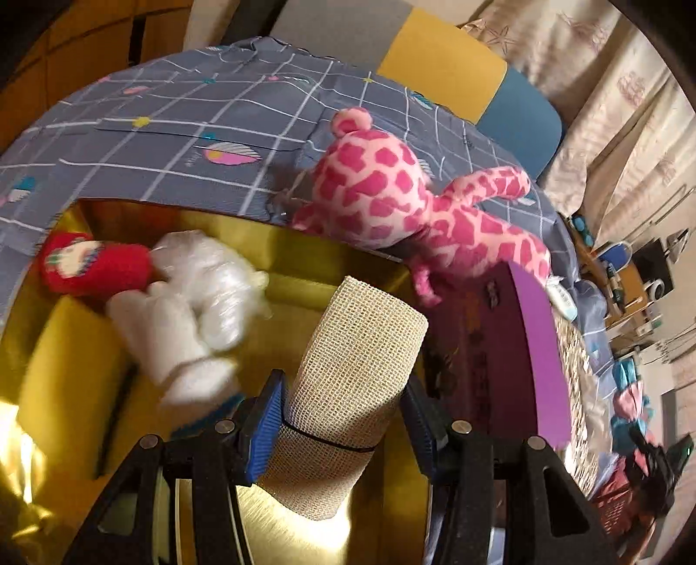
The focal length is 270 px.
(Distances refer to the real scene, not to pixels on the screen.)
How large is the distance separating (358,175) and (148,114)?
13.97 inches

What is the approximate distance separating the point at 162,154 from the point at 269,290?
8.58 inches

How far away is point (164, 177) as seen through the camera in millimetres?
204

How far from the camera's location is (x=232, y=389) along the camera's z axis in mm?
115

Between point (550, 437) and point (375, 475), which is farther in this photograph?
point (375, 475)

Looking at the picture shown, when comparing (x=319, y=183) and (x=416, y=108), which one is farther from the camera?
(x=416, y=108)

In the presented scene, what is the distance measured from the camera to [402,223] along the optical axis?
0.604ft

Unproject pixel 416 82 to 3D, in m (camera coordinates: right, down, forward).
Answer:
(0.232, -0.683, 0.595)

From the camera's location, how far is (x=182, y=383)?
0.104 metres

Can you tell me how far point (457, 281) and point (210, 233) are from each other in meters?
0.188

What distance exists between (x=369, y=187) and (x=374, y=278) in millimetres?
66

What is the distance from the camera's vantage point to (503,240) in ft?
0.583

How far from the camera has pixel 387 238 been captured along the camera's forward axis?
19.5 centimetres

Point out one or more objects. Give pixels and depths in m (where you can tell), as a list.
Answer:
- pink spotted plush (391,204): 0.173 m
- gold box (244,499): 0.123 m
- beige mesh roll (355,360)
- white plush (165,330): 0.116 m

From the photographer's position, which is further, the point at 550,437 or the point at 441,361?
the point at 441,361

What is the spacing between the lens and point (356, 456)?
0.313ft

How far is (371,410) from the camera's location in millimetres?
96

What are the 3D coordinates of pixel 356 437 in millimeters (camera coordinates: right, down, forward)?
(6, 53, 95)
